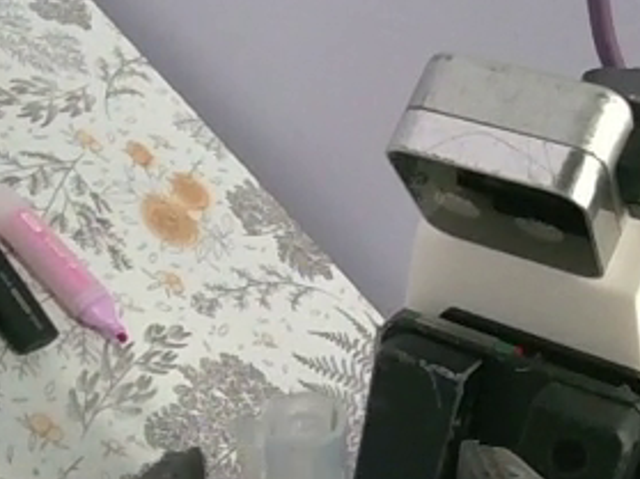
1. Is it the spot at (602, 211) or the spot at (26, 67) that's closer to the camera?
The spot at (602, 211).
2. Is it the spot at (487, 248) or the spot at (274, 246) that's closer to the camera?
The spot at (487, 248).
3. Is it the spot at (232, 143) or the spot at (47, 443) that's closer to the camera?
The spot at (47, 443).
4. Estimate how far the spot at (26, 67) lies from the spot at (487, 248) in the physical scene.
47 centimeters.
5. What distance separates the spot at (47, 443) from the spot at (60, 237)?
14 centimeters.
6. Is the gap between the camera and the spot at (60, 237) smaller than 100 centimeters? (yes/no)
Yes.
